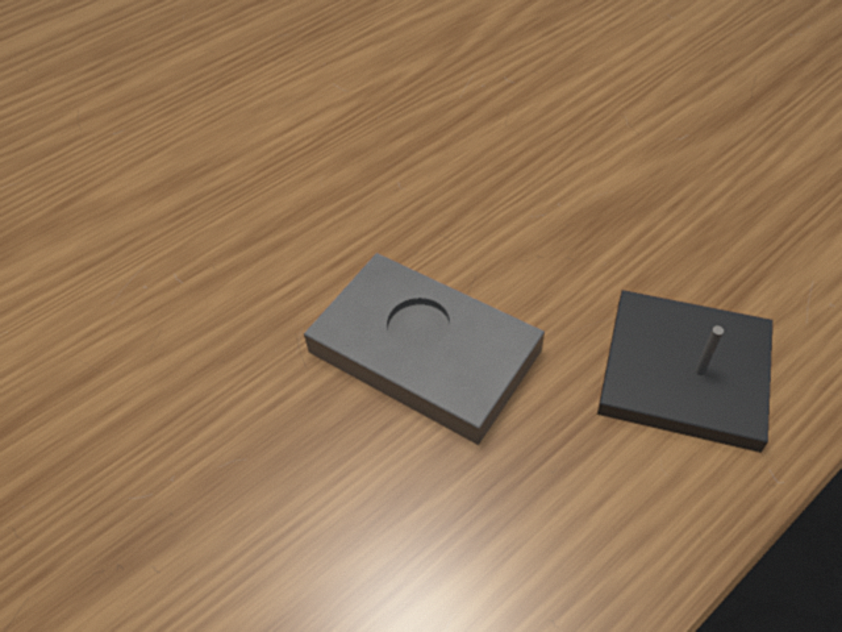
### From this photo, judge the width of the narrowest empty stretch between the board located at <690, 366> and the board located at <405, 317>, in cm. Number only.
3.0

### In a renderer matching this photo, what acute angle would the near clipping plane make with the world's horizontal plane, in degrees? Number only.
38

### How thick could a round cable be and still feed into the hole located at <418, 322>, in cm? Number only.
3.0

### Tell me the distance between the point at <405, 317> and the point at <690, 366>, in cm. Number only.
13.1

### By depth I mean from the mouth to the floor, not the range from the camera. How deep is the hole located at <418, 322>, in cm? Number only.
0.5

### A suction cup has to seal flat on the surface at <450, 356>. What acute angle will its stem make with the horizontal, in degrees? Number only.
90

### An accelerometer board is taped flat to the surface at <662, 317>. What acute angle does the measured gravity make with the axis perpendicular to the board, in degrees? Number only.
0

